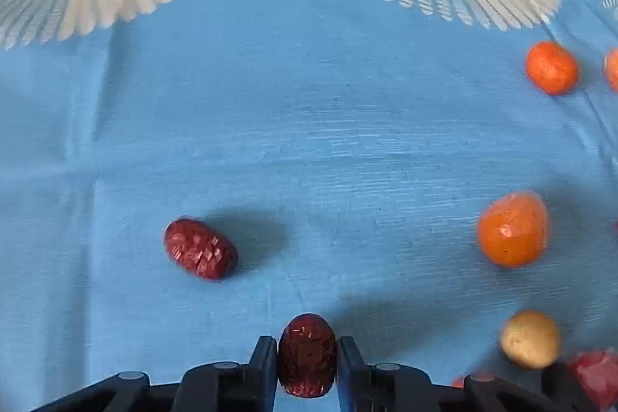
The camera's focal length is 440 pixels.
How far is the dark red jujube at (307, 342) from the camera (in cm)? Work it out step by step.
Real size ~ 2.8 cm
Endpoints: (304, 398), (309, 313)
Size in pixels = sqrt((309 - 304)**2 + (398 - 313)**2) = 85 px
Depth = focal length * real size / size in pixels = 440 * 2.8 / 85 = 14.5 cm
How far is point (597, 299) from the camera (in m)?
0.199
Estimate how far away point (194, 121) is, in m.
0.214
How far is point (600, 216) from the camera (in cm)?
21.9
